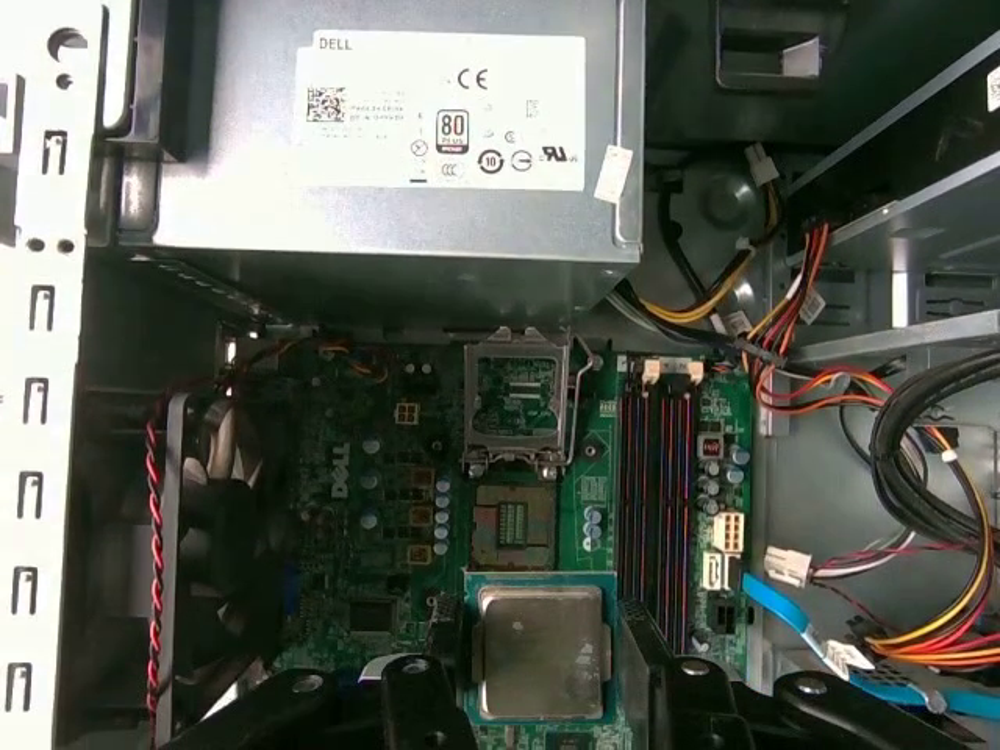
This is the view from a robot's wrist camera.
From this photo, how wide is the small square silver-topped cpu at 542,644 in cm? Answer: Approx. 3.0 cm.
